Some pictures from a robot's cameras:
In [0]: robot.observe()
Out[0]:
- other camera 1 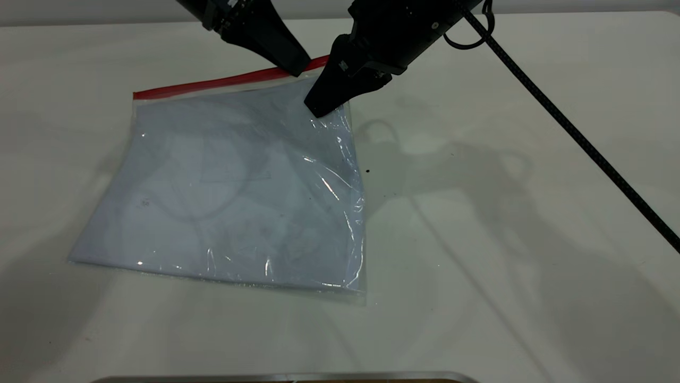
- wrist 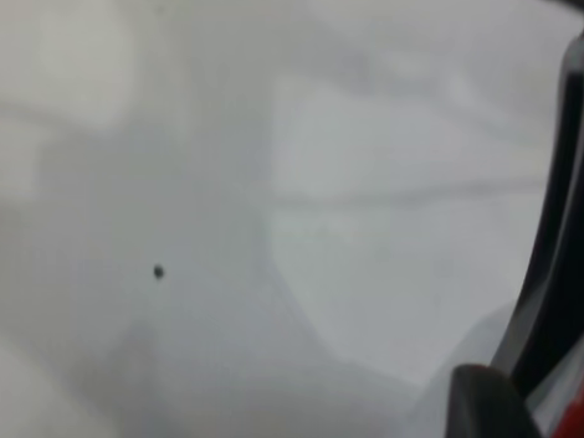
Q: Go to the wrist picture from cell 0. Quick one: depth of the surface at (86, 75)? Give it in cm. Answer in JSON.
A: {"value_cm": 26.8}
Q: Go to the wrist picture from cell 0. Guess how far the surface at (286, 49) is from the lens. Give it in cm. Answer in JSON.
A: {"value_cm": 33.1}
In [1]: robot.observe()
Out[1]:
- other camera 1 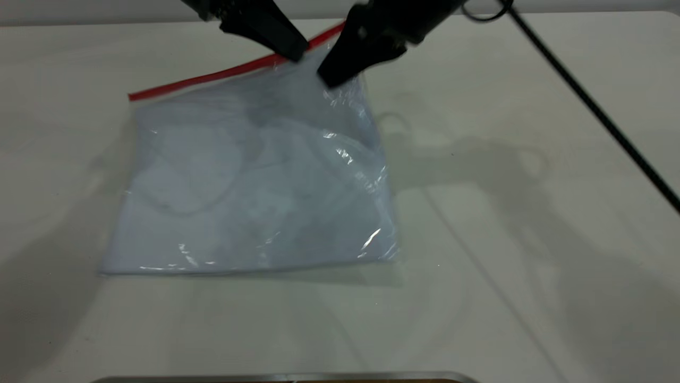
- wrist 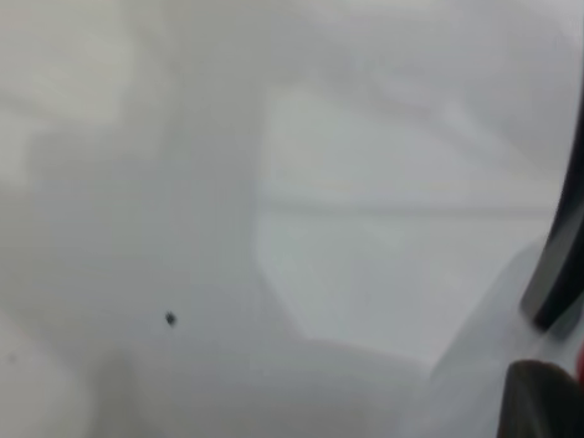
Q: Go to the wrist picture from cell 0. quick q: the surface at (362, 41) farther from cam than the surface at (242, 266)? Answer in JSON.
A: {"value": true}
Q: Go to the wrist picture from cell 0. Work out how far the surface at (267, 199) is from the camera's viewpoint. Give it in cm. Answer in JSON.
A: {"value_cm": 30.0}
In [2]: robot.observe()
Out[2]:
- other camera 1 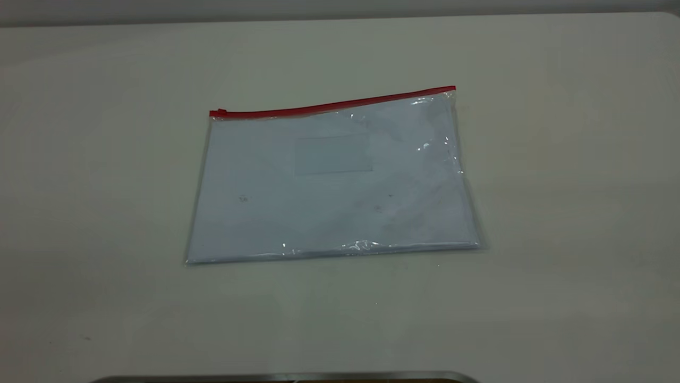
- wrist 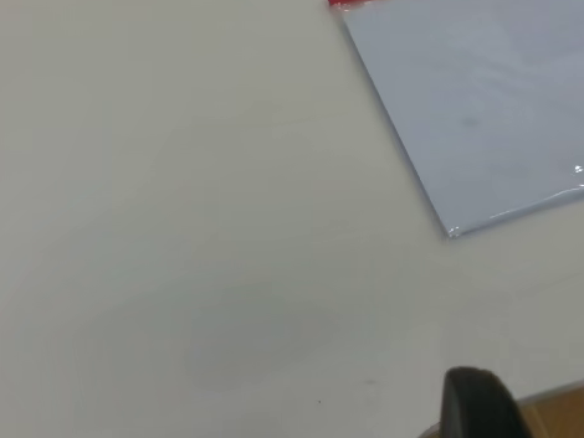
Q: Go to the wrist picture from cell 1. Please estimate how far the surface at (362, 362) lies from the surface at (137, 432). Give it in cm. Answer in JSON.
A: {"value_cm": 10.3}
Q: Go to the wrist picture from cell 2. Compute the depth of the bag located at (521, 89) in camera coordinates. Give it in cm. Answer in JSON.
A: {"value_cm": 57.1}
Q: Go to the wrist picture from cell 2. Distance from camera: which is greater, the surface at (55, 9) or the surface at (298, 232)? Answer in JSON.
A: {"value": "surface at (55, 9)"}
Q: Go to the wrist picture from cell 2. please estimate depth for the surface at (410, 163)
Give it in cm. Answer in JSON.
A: {"value_cm": 55.2}
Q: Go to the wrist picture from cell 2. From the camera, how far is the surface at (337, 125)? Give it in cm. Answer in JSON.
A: {"value_cm": 57.0}
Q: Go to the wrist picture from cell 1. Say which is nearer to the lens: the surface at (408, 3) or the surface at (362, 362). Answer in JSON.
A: {"value": "surface at (362, 362)"}
